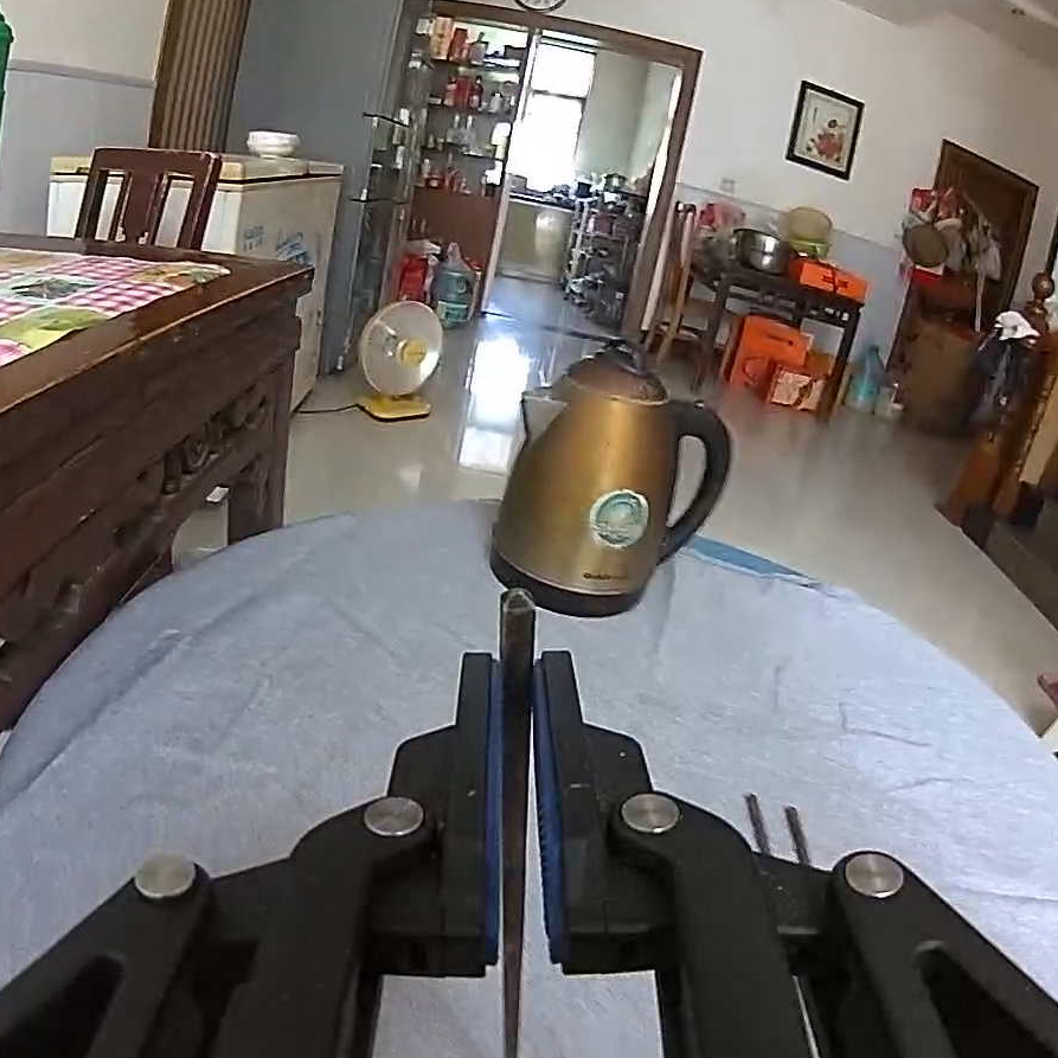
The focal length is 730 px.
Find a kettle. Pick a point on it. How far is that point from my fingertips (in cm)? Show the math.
Where the fingertips would meet: at (502, 676), depth ≈ 13.1 cm
Kettle: at (579, 536), depth ≈ 62.0 cm
Ahead = object depth - fingertip depth = 62.0 - 13.1 = 48.9 cm
Right of the fingertips ≈ 6.5 cm
Down from the fingertips ≈ 0.7 cm
Total distance = √(ahead² + right² + down²) = √(48.9² + 6.5² + 0.7²) = 49.3 cm
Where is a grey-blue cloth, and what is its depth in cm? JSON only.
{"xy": [251, 697], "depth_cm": 47.2}
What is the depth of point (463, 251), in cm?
452.6
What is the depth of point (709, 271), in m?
4.080
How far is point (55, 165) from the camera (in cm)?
143.6
